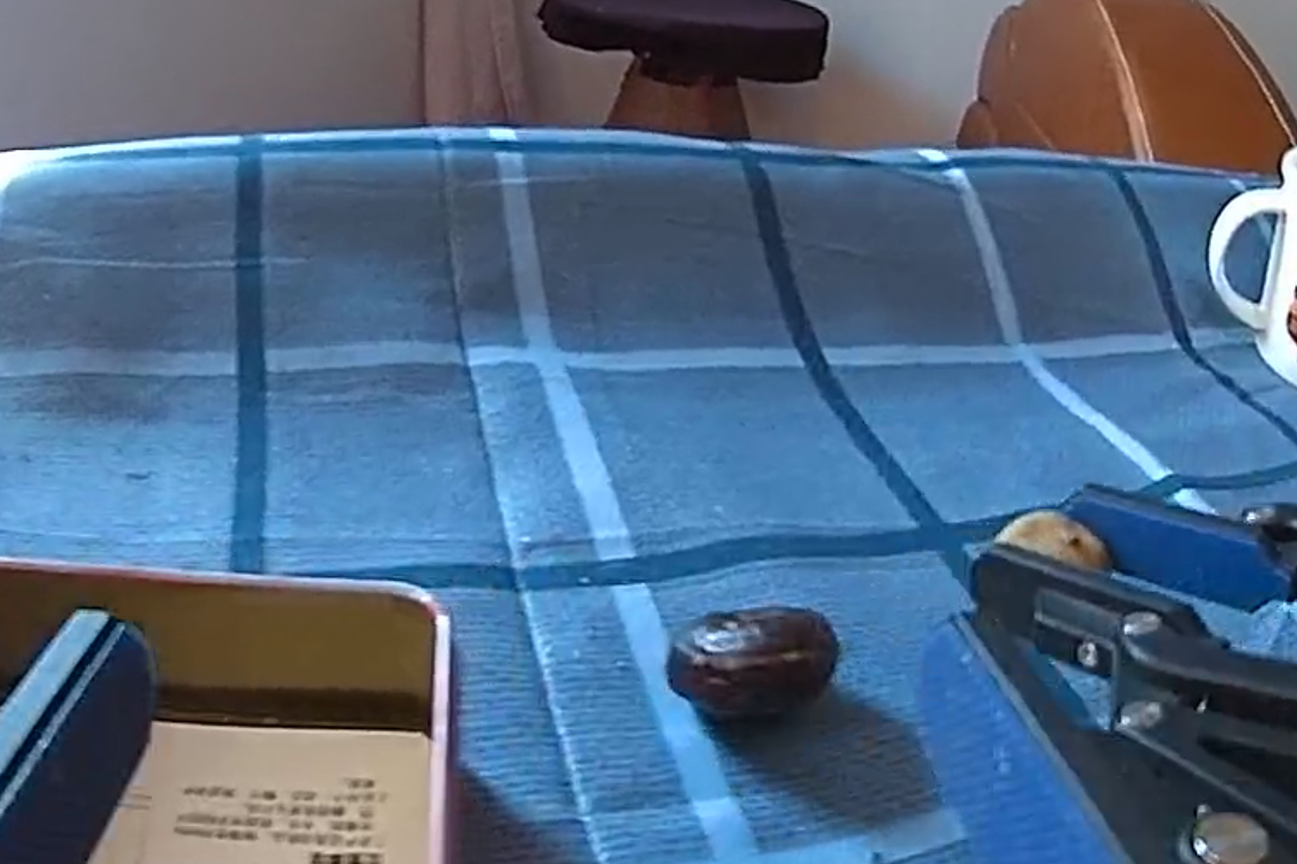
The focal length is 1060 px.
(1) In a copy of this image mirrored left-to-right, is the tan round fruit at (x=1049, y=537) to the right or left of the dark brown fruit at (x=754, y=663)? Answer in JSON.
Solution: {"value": "left"}
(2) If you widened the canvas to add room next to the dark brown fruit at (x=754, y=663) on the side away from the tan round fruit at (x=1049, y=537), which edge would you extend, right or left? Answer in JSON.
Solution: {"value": "left"}
